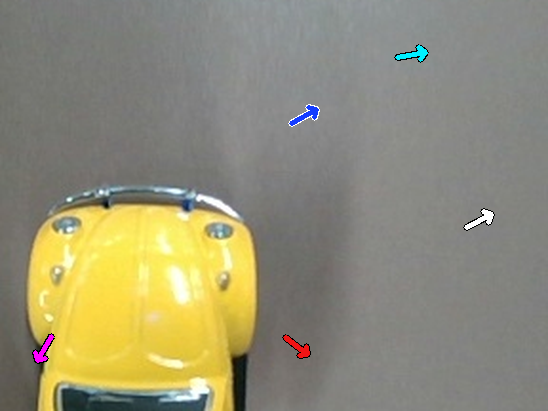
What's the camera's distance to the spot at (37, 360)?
16.3cm
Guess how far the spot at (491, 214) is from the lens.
18.0cm
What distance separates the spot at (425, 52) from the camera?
17.7cm
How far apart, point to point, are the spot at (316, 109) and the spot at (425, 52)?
2.8cm
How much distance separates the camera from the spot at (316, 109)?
17.3cm
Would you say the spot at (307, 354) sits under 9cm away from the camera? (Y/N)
N
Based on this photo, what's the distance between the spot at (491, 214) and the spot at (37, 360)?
11.1cm
